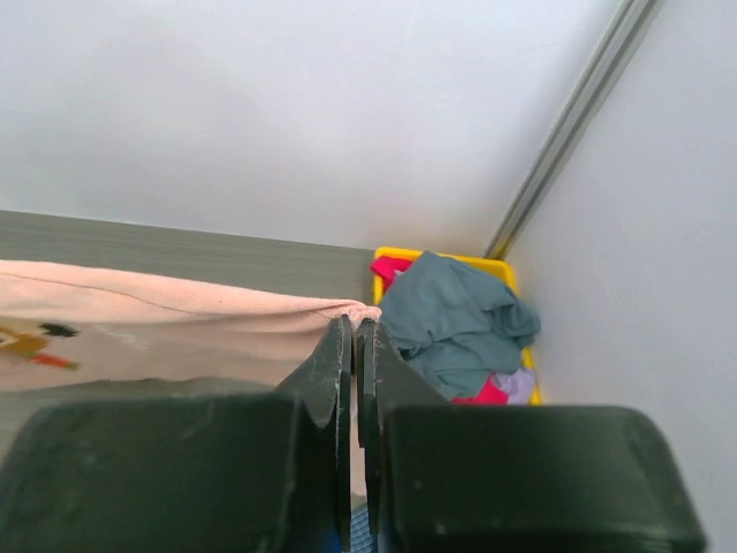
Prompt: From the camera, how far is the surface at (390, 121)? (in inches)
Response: 25.5

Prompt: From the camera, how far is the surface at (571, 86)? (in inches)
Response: 23.6

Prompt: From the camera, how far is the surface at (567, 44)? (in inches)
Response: 21.9

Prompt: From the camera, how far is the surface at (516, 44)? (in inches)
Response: 21.9

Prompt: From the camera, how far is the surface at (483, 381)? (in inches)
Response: 25.5

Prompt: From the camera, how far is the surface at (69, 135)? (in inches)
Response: 26.2

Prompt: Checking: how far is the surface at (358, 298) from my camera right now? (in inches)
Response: 31.3

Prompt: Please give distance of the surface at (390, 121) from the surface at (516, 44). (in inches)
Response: 7.5

